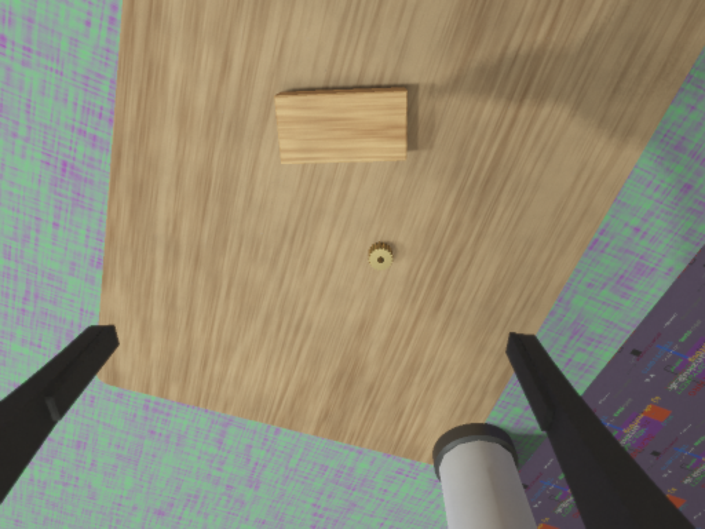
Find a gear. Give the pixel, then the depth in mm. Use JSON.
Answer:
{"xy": [380, 255], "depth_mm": 392}

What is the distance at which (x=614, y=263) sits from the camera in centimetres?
40.7

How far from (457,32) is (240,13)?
15.7 centimetres

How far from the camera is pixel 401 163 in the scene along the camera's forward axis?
1.223 ft

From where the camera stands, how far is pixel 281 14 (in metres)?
0.329

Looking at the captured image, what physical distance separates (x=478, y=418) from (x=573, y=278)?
0.589 ft

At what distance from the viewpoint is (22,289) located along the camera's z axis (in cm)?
43.7

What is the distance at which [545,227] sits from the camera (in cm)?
39.3

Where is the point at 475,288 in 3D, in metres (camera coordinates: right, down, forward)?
(0.113, 0.022, 0.421)

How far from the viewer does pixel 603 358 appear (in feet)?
1.482

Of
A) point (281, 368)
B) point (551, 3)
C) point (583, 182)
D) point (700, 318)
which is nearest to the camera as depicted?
point (551, 3)

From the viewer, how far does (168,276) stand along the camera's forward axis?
0.424 meters

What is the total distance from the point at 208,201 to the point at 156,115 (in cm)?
7.8

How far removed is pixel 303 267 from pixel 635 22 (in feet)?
1.029

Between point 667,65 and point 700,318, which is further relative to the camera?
point 700,318

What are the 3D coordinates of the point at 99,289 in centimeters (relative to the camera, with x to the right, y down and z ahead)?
(-23.9, 2.4, 43.4)

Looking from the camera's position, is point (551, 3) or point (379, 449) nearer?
point (551, 3)

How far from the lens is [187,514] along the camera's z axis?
1.875ft

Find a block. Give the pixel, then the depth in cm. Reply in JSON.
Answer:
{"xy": [342, 126], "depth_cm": 33.3}
